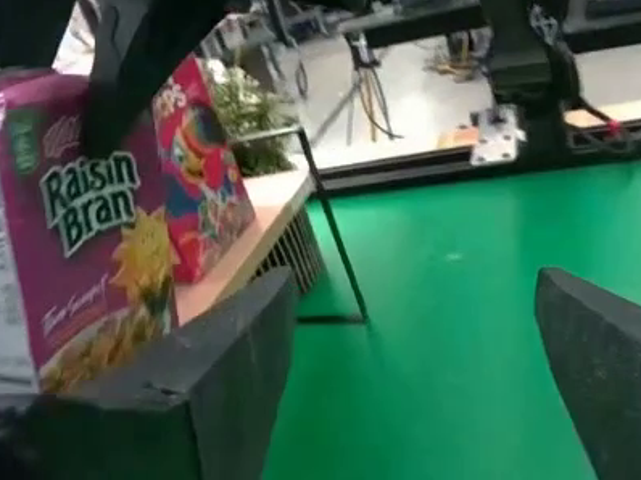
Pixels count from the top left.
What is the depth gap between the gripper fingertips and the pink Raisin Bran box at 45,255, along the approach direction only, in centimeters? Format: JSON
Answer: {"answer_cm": 5.1}
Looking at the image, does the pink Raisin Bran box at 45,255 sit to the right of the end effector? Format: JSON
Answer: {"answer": false}
